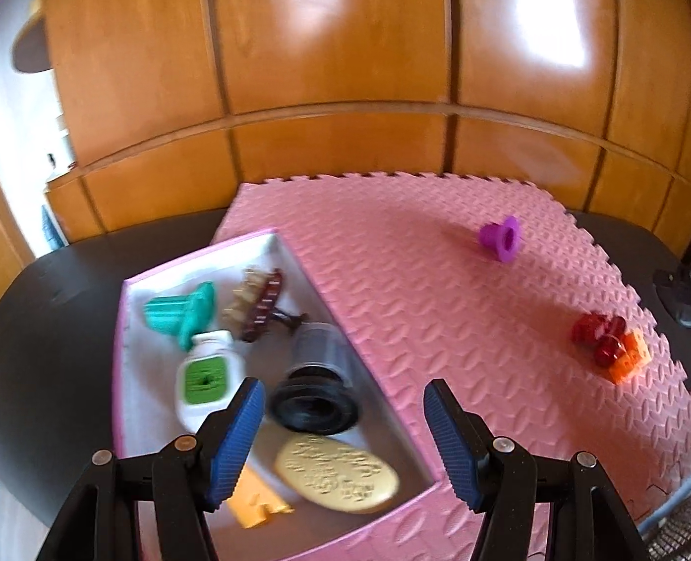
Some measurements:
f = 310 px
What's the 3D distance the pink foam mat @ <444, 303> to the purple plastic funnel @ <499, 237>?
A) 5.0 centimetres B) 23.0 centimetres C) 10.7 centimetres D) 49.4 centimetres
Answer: C
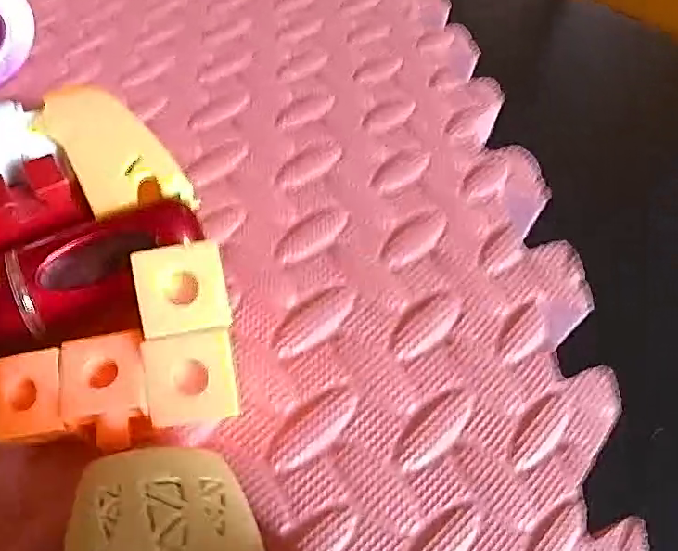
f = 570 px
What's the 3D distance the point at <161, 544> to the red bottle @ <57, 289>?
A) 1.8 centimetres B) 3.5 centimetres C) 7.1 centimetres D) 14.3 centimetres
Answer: C
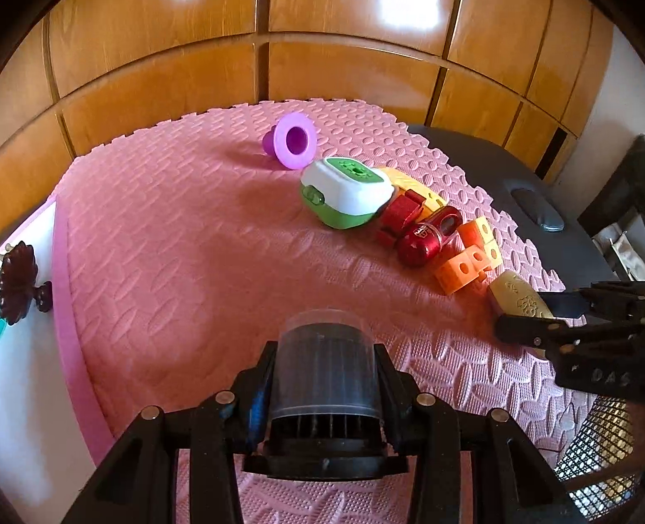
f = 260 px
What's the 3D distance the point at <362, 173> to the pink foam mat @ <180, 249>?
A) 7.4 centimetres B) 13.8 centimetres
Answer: B
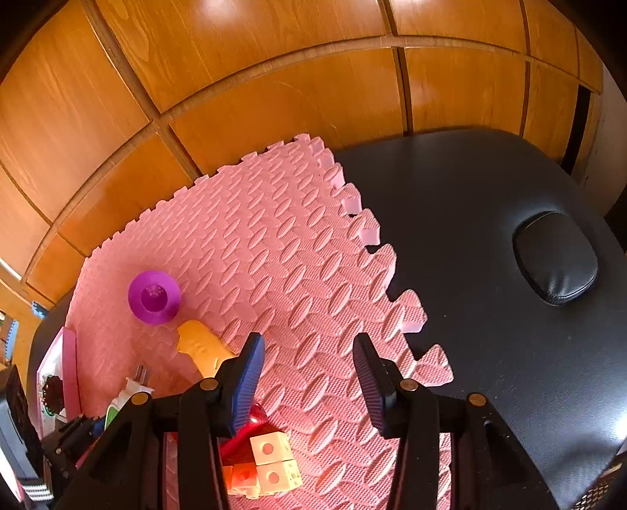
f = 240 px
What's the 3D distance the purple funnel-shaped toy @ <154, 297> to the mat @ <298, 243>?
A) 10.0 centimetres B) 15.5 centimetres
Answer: B
